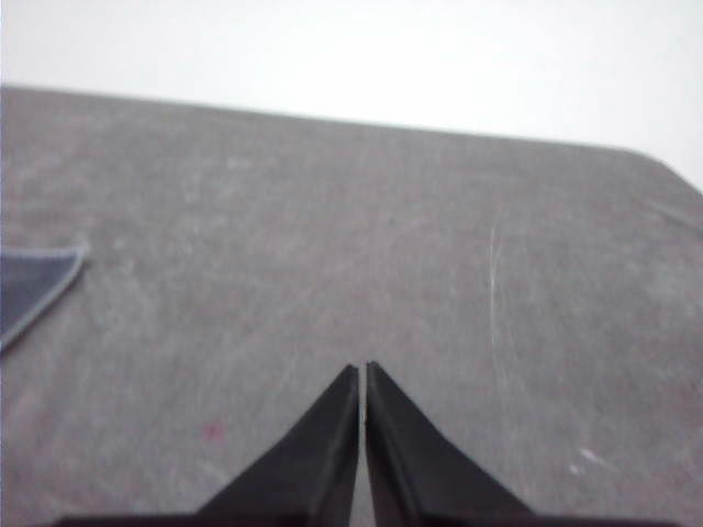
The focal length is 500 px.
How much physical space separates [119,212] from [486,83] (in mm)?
483

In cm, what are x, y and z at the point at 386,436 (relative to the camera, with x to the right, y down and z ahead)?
(0.4, 3.1, 8.9)

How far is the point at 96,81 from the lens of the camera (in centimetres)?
69.1

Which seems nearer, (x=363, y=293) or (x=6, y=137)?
(x=363, y=293)

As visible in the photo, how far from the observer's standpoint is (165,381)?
0.273 metres

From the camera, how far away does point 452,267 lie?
0.400 meters

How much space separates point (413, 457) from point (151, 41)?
72.1 centimetres

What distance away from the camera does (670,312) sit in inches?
14.84

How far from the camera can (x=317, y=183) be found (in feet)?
1.688

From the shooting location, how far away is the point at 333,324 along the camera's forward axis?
32.7 cm

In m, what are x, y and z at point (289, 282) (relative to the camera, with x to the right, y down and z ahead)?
(-0.052, 0.015, 0.361)

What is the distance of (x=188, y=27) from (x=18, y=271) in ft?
1.434

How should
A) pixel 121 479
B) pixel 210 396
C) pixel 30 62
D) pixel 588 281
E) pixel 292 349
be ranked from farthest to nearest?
pixel 30 62 > pixel 588 281 > pixel 292 349 > pixel 210 396 > pixel 121 479

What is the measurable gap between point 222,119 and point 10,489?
53.1cm

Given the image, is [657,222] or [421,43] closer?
[657,222]

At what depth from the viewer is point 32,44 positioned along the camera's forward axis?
0.669 metres

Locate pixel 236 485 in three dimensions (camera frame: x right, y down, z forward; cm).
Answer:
(-1.8, 3.3, 7.4)

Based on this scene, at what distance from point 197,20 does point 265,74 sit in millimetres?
104

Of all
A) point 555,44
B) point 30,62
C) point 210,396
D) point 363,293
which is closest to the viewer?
point 210,396

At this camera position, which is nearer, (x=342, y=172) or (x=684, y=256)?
(x=684, y=256)

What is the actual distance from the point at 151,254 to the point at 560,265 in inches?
12.97

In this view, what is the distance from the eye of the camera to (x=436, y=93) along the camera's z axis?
674mm

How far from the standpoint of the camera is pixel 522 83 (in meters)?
0.660
